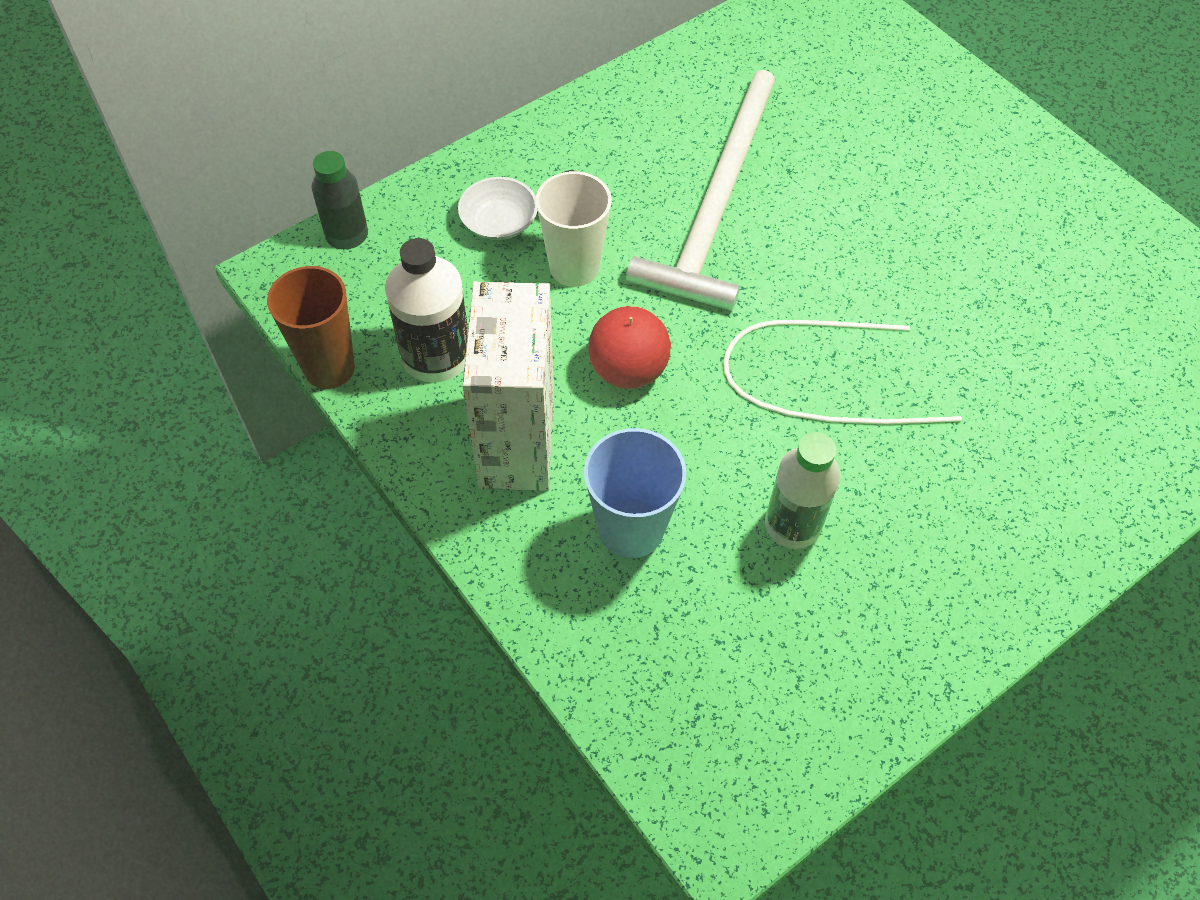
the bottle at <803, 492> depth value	988mm.
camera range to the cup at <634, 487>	1072mm.
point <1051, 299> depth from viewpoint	1214mm.
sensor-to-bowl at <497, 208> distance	1262mm.
